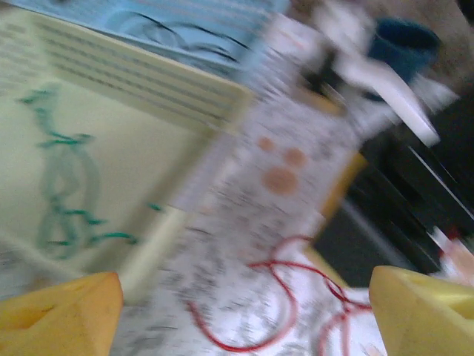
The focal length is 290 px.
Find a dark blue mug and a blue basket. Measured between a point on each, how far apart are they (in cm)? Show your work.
Dark blue mug: at (420, 44), depth ≈ 39.6 cm
Blue basket: at (215, 36), depth ≈ 47.2 cm
Gap across the image ≈ 29.5 cm
Depth gap = 47.2 − 39.6 = 7.6 cm
Distance = √(gap across the image² + depth gap²) = √(29.5² + 7.6²) = 30.5 cm
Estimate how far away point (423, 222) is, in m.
0.128
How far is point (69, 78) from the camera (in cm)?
36.8
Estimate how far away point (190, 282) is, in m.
0.244
